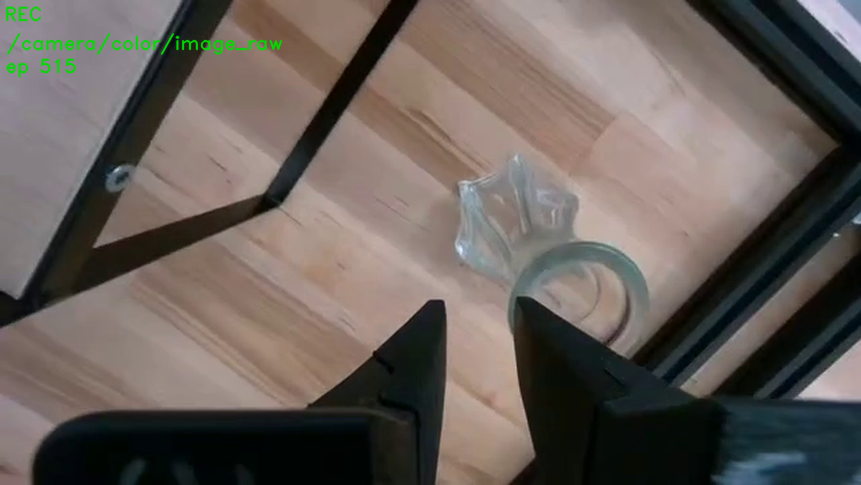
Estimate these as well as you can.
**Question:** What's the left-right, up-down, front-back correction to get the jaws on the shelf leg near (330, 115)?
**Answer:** left: 0.067 metres, then up: 0.038 metres, then forward: 0.137 metres

